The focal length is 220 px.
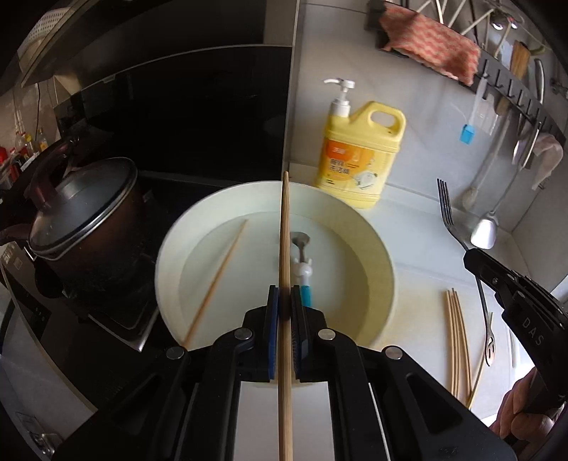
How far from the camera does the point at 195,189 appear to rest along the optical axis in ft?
1.429

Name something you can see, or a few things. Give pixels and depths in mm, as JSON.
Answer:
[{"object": "white bowl", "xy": [385, 254], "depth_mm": 255}, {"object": "chopstick", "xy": [284, 249], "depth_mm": 147}]

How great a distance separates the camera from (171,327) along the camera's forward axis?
0.171 metres

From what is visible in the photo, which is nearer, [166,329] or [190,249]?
[166,329]

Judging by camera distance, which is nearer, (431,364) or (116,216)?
(116,216)

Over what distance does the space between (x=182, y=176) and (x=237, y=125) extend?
0.196 m

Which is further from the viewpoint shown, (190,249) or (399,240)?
(399,240)

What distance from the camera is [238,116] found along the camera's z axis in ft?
1.102

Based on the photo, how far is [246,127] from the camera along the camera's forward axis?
1.143ft

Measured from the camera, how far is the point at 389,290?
0.228 meters

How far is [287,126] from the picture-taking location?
340 millimetres

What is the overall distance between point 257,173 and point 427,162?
1.219ft

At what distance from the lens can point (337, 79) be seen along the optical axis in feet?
0.864

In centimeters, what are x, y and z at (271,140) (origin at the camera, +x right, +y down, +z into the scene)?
(-2.3, -17.2, 36.0)

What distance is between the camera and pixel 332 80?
0.261 meters

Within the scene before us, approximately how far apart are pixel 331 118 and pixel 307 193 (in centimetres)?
13.3

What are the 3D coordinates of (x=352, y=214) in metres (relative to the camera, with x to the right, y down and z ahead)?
(0.101, -0.034, 0.307)

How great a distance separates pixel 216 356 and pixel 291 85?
0.359 metres
